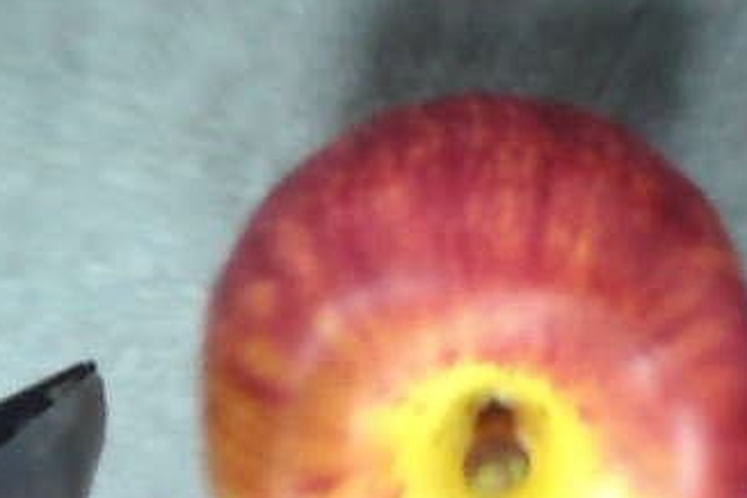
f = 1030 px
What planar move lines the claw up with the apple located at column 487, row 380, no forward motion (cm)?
0.1cm right, then 1.3cm up
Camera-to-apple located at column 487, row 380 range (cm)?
11.2cm
